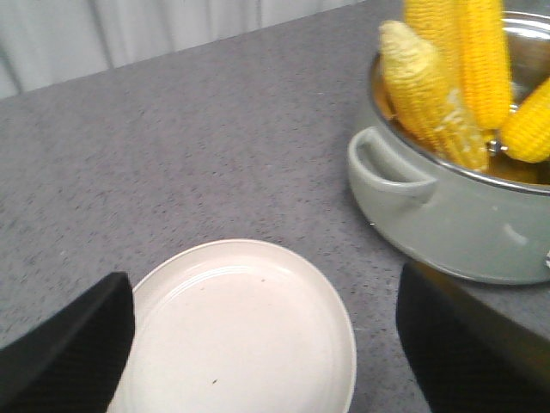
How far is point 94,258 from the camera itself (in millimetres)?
414

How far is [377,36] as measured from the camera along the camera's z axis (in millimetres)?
662

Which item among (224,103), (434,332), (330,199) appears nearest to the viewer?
(434,332)

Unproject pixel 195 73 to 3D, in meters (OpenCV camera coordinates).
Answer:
(-0.101, -0.166, 0.620)

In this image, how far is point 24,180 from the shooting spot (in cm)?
49.1

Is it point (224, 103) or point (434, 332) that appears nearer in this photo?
point (434, 332)

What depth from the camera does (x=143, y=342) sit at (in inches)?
13.45

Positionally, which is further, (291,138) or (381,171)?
(291,138)

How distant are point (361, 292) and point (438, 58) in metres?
0.203

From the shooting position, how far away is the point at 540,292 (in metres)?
0.366

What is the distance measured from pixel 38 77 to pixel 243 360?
510 millimetres

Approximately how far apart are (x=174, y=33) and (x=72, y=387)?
25.12 inches

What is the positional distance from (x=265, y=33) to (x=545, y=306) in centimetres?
53.2

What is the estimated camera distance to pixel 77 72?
0.627m

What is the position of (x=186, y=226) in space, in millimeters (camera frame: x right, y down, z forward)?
(-79, 40, 434)

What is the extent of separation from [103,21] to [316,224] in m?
0.427

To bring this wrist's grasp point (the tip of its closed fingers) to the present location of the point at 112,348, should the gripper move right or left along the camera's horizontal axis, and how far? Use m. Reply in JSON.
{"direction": "left", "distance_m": 0.037}

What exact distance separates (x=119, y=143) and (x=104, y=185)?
0.232 feet

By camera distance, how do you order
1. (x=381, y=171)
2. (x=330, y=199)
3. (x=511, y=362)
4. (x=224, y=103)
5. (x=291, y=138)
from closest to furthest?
(x=511, y=362) < (x=381, y=171) < (x=330, y=199) < (x=291, y=138) < (x=224, y=103)

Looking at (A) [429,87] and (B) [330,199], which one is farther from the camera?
(B) [330,199]

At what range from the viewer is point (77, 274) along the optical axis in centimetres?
40.3

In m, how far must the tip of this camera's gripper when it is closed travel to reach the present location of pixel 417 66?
0.222

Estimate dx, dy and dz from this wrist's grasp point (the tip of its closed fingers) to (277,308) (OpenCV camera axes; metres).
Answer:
(0.010, 0.072, 0.241)

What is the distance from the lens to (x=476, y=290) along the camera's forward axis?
370 mm

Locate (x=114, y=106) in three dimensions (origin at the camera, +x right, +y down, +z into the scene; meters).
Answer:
(-0.203, -0.110, 0.577)

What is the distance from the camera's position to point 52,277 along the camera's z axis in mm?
403

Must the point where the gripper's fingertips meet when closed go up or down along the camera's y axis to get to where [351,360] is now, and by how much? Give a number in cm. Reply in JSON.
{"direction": "down", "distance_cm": 9.6}
